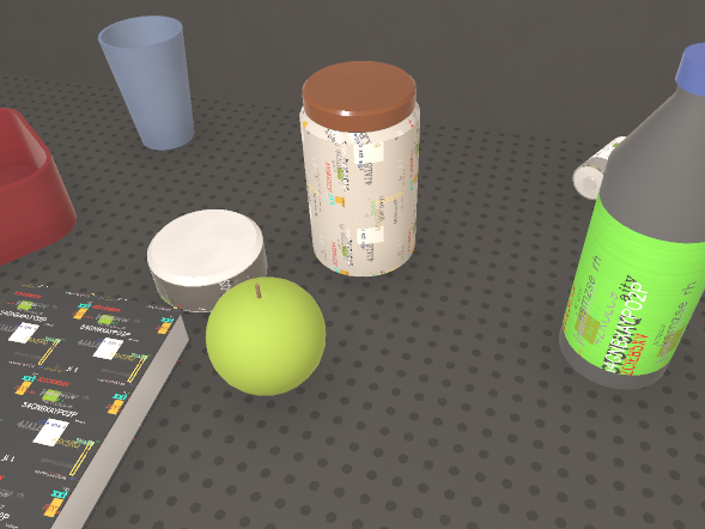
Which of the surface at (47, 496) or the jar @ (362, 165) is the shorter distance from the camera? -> That would be the surface at (47, 496).
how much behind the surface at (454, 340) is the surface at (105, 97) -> By about 280mm.
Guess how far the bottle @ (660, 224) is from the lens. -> I'd say 310mm.
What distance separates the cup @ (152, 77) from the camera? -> About 564mm from the camera.
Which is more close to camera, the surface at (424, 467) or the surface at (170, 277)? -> That's the surface at (424, 467).
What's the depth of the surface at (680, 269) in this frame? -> 325mm or so.
